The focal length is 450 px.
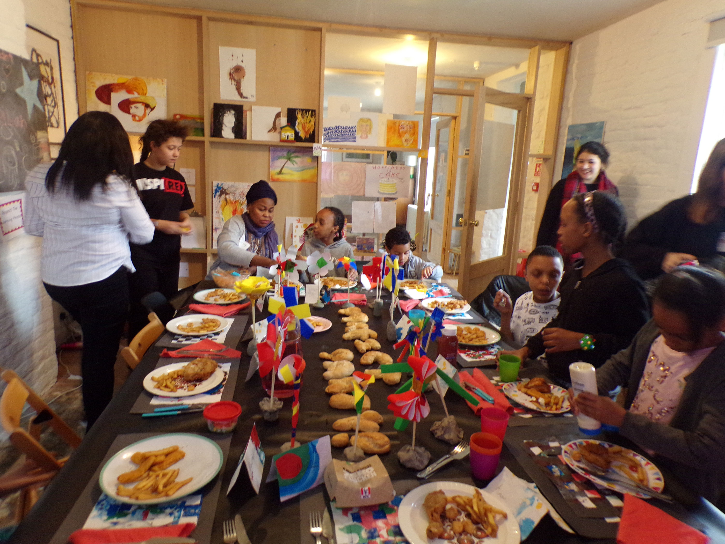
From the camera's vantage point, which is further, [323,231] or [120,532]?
[323,231]

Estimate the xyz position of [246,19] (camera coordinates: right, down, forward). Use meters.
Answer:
(-0.88, -1.92, 3.41)

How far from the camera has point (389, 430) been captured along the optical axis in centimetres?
115

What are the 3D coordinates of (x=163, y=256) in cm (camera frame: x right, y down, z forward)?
(-122, -9, 275)

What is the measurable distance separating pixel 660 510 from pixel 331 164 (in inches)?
134

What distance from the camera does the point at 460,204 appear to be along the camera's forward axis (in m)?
5.81

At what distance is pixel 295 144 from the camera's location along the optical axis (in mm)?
3664

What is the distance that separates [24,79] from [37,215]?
1014mm

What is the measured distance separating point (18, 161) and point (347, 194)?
2284 mm

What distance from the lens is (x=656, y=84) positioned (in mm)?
2947

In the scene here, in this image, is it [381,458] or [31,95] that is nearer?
[381,458]

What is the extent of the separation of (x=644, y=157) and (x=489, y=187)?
3.89ft

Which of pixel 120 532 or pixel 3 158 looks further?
pixel 3 158

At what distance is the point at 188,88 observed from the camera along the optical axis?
354 centimetres

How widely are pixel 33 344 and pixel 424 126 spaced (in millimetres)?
3167

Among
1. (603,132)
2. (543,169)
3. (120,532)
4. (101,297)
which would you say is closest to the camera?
(120,532)

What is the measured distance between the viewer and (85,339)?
1956 mm

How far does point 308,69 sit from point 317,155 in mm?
679

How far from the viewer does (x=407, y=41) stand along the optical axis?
3.76 metres

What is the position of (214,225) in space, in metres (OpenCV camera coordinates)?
(-1.23, -0.38, 3.73)

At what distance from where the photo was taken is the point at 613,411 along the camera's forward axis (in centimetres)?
106

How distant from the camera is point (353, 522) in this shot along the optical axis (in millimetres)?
841

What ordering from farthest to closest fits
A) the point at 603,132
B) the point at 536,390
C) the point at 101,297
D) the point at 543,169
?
the point at 543,169, the point at 603,132, the point at 101,297, the point at 536,390
